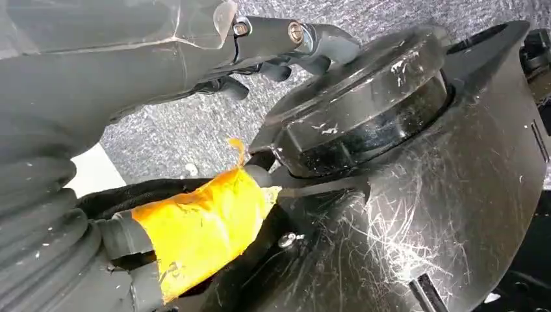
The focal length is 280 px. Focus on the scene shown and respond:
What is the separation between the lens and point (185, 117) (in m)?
0.815

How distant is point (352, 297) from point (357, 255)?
1.5 centimetres

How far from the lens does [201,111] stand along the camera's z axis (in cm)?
78.3

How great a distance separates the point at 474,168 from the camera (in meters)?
0.122

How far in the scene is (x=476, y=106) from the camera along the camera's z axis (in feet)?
0.416

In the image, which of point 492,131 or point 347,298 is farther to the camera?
point 492,131

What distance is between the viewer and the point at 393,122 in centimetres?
11.8

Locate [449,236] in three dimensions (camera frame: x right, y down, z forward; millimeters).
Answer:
(72, 33, 116)

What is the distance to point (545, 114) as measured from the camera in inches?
7.29

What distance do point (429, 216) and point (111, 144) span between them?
3.609 feet

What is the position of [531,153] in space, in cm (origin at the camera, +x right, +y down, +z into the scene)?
(13.4, -0.2, 14.7)

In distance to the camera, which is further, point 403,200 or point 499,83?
point 499,83

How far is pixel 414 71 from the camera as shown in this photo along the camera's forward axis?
11.5cm

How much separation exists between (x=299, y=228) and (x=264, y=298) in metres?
0.031

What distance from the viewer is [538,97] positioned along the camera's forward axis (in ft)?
0.564

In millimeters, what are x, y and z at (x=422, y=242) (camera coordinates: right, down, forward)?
(60, 35, 114)

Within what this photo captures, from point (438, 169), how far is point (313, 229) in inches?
2.25

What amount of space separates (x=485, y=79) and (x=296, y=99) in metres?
0.094

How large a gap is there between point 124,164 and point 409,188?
107.6 cm

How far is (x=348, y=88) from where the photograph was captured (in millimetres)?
116
